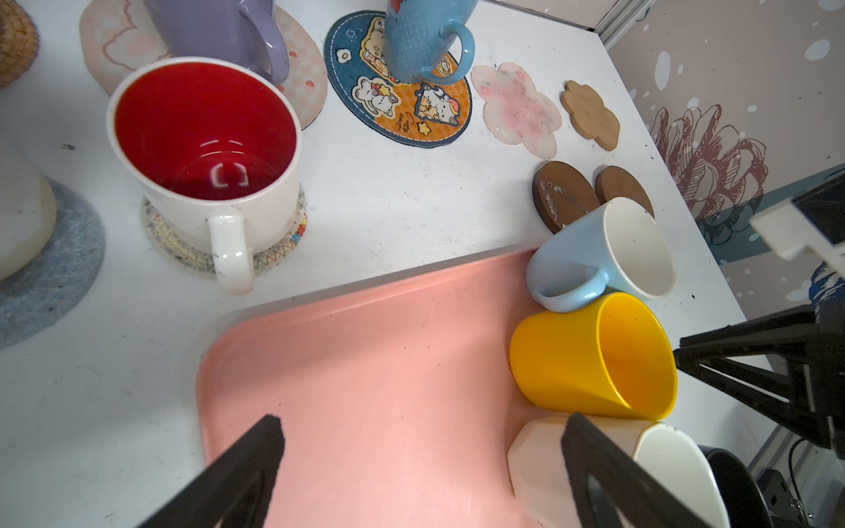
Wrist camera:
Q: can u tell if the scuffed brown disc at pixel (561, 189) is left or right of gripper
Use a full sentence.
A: Aligning the TCP with the scuffed brown disc at pixel (561, 189) requires a shift to the right.
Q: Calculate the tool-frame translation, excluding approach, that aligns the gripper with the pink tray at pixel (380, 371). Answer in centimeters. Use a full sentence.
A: Aligning the claw with the pink tray at pixel (380, 371) in the gripper's frame takes 3.1cm to the left and 8.8cm down.
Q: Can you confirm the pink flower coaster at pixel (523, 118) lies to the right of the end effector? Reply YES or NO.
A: YES.
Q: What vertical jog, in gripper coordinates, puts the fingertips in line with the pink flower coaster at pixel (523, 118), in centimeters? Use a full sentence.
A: The up/down offset of the pink flower coaster at pixel (523, 118) from the tool axis, in the gripper's frame, is 6.4cm up.
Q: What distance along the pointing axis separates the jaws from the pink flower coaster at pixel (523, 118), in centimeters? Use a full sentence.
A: Moving straight along its axis, the tool tip reaches the level of the pink flower coaster at pixel (523, 118) after 38.7cm.
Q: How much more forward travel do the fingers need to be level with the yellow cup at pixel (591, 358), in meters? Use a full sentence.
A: The forward distance from the fingertips along the gripper's pointing direction to the yellow cup at pixel (591, 358) is 0.093m.
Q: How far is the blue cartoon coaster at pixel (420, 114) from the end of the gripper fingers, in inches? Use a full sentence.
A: The straight-line distance between the gripper tips and the blue cartoon coaster at pixel (420, 114) is 12.4in.
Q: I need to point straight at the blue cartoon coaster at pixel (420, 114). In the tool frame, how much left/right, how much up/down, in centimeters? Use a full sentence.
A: To line the gripper up with the blue cartoon coaster at pixel (420, 114) in its own frame, it should move 0.1cm to the right and 7.2cm up.
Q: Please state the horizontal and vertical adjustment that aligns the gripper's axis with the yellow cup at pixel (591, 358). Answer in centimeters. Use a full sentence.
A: The alignment correction needed for the yellow cup at pixel (591, 358) in the gripper's frame is 11.9cm to the right and 6.4cm down.
